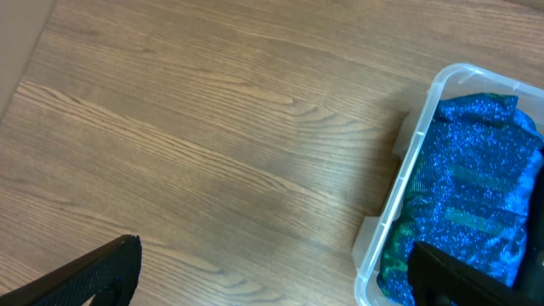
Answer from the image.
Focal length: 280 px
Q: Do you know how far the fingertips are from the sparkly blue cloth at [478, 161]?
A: Measured from the fingertips, the sparkly blue cloth is 29.0 centimeters away.
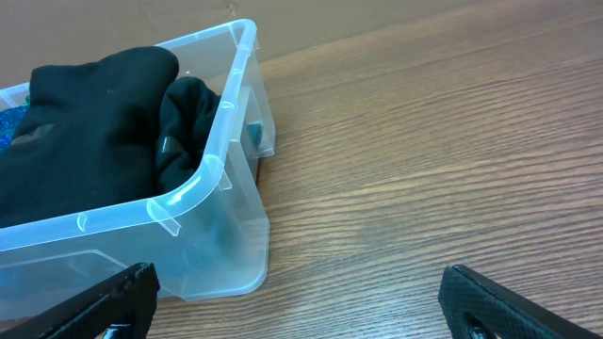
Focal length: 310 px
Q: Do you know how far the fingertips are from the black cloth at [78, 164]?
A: Measured from the fingertips, the black cloth at [78, 164] is 18.8 centimeters away.
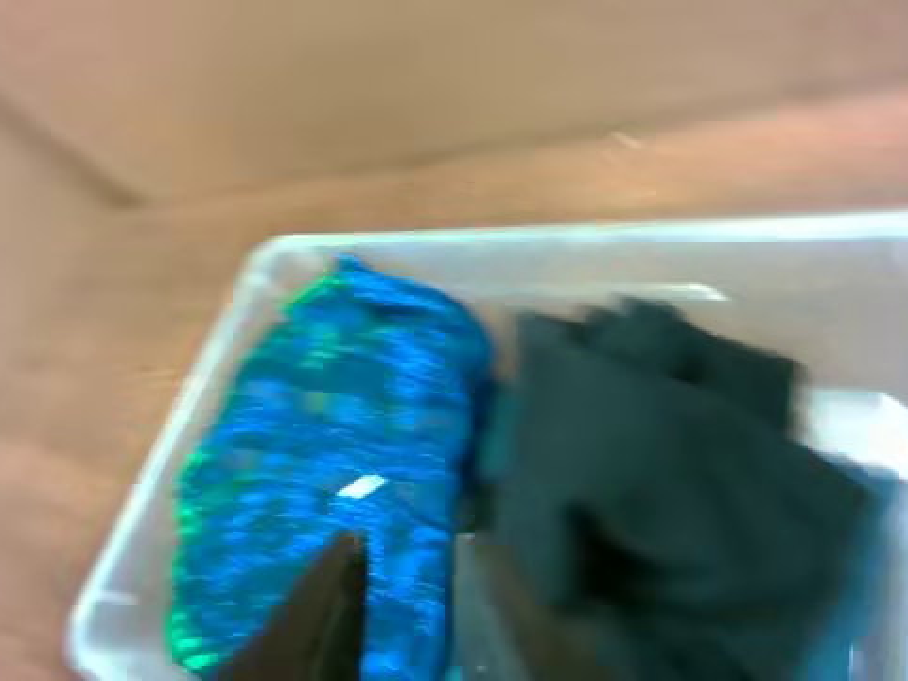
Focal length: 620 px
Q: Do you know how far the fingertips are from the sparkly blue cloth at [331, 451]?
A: Measured from the fingertips, the sparkly blue cloth at [331, 451] is 22.4 centimeters away.
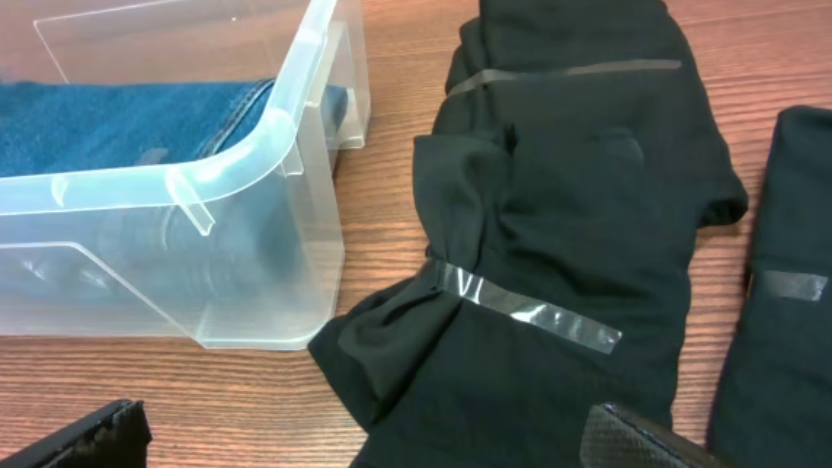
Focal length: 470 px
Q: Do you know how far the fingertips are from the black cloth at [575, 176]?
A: Measured from the fingertips, the black cloth at [575, 176] is 18.7 centimeters away.
